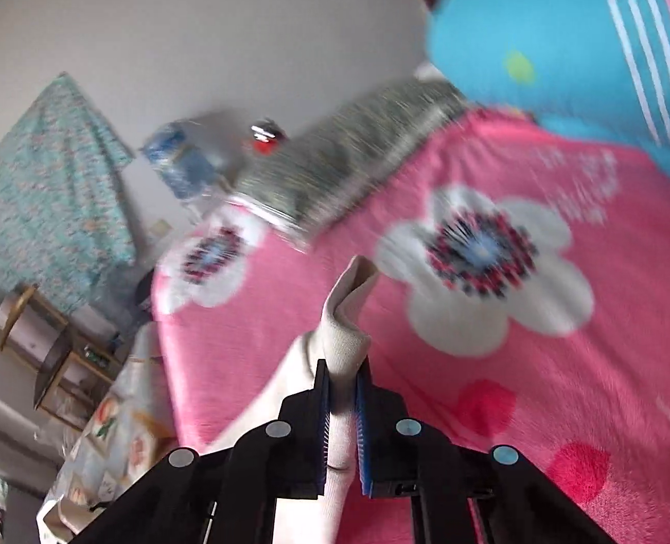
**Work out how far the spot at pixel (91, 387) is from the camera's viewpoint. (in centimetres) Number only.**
140.9

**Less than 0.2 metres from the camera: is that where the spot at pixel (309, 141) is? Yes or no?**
no

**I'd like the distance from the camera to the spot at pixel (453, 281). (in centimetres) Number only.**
30.0

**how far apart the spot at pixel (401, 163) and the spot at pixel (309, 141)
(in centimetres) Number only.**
18.1

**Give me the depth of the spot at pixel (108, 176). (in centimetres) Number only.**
133.8

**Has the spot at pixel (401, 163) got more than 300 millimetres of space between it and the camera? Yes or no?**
yes

